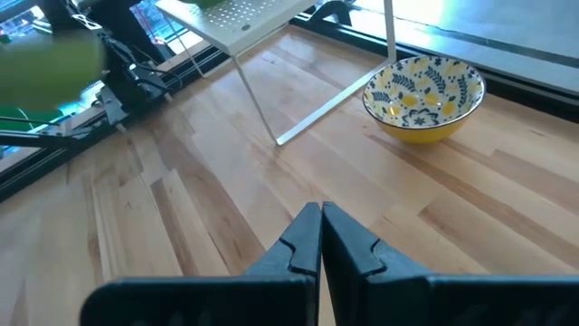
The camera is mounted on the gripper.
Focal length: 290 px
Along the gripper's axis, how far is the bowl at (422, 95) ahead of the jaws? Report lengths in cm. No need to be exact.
27 centimetres
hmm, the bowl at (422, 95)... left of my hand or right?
right
